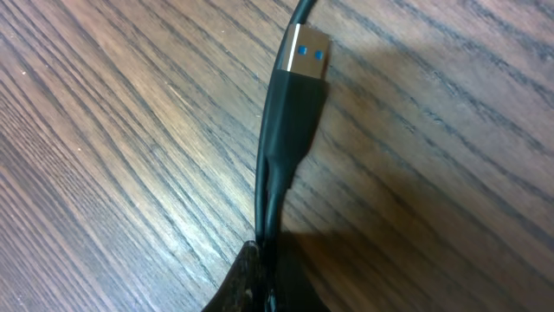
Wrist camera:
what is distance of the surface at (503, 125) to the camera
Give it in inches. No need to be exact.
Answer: 3
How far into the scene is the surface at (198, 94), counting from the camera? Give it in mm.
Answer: 100
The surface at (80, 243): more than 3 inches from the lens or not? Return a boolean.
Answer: true
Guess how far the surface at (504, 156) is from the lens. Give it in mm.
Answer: 79
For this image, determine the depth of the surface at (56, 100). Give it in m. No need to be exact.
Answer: 0.12
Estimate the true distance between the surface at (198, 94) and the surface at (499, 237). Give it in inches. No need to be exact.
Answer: 4
